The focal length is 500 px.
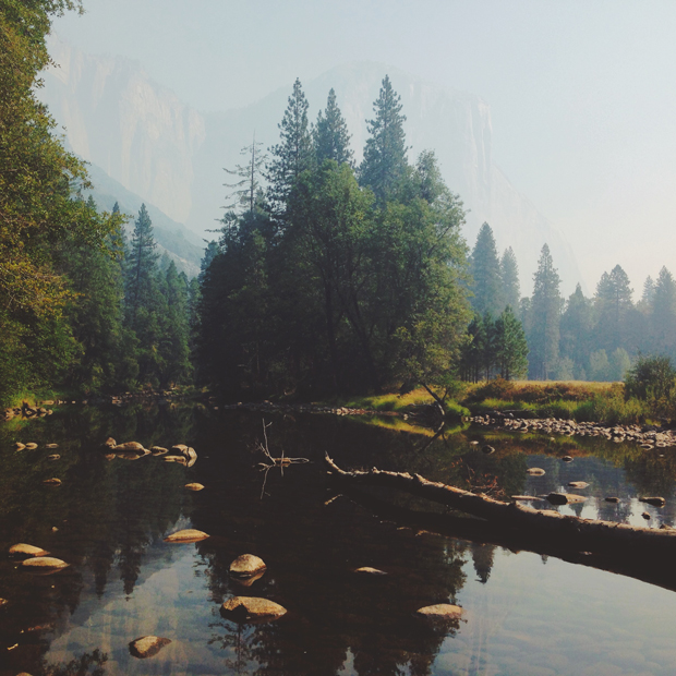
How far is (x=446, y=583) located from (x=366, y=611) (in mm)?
1287

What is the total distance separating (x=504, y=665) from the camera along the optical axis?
427cm

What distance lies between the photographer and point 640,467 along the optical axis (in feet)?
44.3

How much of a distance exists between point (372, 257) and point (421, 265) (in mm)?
3883

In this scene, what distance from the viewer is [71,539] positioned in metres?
7.02

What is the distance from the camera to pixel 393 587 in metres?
5.67

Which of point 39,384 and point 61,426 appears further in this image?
point 39,384

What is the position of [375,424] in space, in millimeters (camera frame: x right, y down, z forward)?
(1904, 4387, 25406)

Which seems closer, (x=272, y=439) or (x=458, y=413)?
(x=272, y=439)

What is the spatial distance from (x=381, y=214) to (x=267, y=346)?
14.7m

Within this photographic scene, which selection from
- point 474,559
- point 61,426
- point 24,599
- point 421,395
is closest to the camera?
point 24,599

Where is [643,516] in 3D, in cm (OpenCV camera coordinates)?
(520, 303, 854)

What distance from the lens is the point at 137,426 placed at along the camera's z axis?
23344mm

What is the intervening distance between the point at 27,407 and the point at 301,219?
75.2ft

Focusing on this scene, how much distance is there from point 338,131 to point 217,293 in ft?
90.9

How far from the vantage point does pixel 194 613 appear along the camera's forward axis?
5078mm

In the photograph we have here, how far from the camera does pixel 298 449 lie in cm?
1622

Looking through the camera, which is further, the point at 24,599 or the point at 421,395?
the point at 421,395

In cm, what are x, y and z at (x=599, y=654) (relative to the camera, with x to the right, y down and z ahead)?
(233, 283, 449)

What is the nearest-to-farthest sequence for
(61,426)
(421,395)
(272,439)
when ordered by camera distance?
(272,439) → (61,426) → (421,395)

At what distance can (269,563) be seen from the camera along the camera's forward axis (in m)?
6.33

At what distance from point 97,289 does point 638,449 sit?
42.6 m

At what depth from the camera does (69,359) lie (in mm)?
30469
